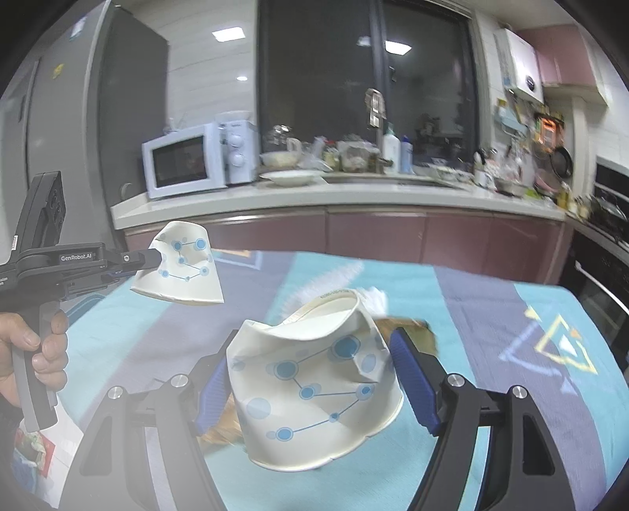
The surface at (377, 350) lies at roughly 10.1 centimeters from the camera.
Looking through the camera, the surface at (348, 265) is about 43.3 centimeters away.
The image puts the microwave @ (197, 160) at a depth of 73.6 centimeters.
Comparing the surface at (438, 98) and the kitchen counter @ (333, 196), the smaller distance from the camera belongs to the kitchen counter @ (333, 196).
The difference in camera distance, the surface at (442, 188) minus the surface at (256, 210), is 16.0 centimeters.
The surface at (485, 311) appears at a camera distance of 29.8 centimeters.
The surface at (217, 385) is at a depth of 7.9 centimeters.
